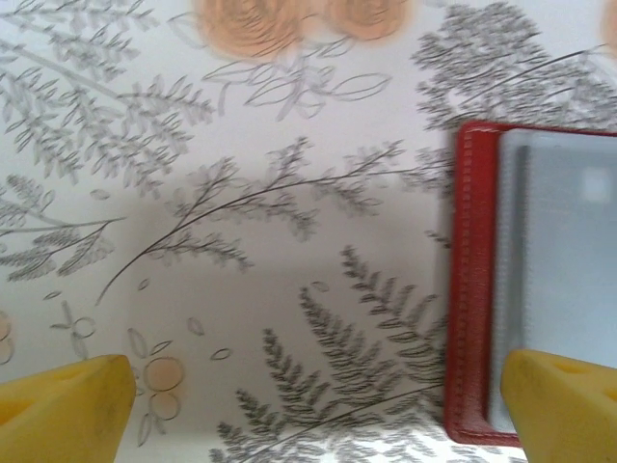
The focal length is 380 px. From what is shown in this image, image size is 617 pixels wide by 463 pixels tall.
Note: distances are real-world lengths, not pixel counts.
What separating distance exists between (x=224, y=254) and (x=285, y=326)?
3.1cm

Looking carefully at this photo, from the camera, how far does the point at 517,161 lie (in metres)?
0.120

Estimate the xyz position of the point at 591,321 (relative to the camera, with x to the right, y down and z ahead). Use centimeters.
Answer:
(9.4, 3.0, 12.5)

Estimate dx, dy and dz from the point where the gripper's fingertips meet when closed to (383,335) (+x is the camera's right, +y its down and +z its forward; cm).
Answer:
(2.2, 0.0, 3.0)

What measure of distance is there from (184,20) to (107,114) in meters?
0.043

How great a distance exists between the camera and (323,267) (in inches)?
4.92

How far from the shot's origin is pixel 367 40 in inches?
5.20

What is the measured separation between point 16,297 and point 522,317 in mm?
167

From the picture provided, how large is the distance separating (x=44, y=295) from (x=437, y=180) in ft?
0.448

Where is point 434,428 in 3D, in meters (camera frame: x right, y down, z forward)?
(0.040, 0.064, 0.121)

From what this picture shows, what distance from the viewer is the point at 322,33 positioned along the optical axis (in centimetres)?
13.2

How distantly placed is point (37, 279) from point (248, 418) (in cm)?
8.3

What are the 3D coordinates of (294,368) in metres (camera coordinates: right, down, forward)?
(-0.006, 0.045, 0.122)

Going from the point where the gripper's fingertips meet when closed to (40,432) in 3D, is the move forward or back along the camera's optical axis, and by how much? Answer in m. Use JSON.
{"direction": "back", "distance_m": 0.030}

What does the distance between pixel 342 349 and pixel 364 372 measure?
0.034 feet

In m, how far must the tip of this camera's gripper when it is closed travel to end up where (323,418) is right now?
0.038

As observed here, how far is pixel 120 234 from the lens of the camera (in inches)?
4.91

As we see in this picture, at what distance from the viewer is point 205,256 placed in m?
0.125

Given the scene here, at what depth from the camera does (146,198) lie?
0.126 m

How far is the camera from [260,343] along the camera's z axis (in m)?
0.123

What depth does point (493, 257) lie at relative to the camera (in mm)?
123

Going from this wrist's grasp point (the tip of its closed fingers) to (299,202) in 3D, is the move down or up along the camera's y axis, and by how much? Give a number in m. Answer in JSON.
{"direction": "up", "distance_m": 0.044}
